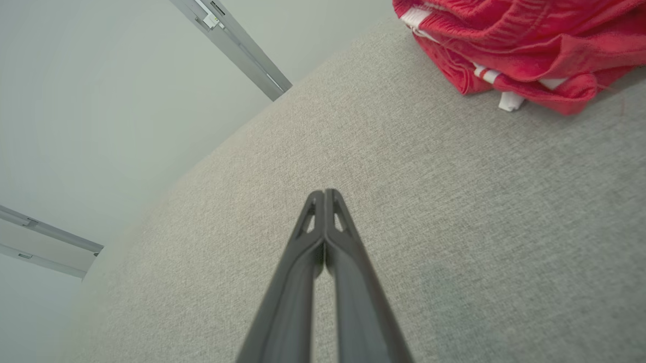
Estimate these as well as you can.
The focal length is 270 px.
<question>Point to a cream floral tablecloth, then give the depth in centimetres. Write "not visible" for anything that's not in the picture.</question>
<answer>not visible</answer>
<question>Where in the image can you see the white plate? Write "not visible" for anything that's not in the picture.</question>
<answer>not visible</answer>
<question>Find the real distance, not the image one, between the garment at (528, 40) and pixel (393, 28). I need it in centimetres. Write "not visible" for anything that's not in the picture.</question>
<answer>19.9 centimetres</answer>
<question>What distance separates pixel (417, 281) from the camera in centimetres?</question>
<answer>15.0 centimetres</answer>
